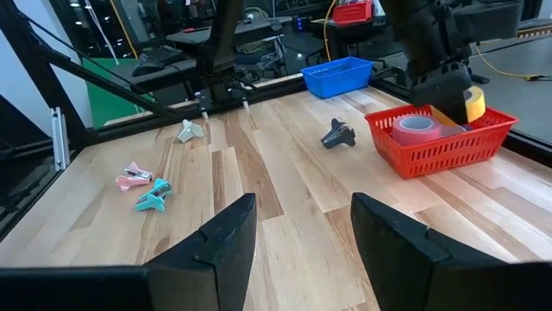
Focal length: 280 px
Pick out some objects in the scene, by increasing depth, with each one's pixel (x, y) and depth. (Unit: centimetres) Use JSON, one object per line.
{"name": "red plastic basket", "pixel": [489, 131], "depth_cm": 33.3}
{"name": "teal clip", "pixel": [154, 198], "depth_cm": 39.7}
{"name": "black clip", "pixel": [340, 132], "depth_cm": 45.9}
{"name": "pink clip", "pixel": [131, 175], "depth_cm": 48.1}
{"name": "white clip", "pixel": [191, 130], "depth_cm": 61.9}
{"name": "blue plastic basket", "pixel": [329, 79], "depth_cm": 65.5}
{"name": "black keyboard", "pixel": [164, 55], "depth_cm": 121.1}

